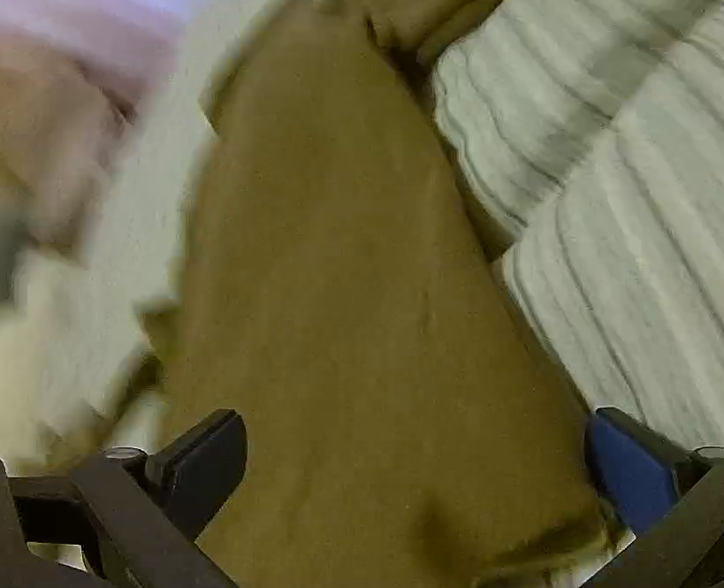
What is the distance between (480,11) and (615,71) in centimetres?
9.4

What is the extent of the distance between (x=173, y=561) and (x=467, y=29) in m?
0.256

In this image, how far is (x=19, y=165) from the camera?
6.613 ft

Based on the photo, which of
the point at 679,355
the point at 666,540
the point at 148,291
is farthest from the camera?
the point at 148,291

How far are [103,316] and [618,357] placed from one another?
3.289ft

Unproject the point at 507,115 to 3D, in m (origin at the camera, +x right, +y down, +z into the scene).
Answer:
(0.051, -0.063, 0.224)

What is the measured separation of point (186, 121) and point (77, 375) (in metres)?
0.463

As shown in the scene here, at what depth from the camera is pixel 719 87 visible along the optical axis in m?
0.133

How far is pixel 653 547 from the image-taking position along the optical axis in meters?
0.068

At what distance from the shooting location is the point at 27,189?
2085mm

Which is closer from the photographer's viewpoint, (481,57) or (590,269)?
(590,269)

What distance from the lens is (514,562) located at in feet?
0.476

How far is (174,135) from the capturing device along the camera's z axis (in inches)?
38.85

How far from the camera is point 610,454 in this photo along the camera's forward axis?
0.123m

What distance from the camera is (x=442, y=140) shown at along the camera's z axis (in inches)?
10.29

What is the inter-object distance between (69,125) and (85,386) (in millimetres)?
1235

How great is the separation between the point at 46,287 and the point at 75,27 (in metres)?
0.850

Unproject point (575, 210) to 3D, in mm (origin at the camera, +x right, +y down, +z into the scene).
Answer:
(57, -22, 169)

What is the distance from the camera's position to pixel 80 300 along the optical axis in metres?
1.305

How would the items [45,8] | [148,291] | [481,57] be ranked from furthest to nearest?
[45,8], [148,291], [481,57]

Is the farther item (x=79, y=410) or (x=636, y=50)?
(x=79, y=410)

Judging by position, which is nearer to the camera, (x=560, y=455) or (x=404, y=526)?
(x=560, y=455)

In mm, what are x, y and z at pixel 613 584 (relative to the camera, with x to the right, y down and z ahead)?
(26, 32, 62)
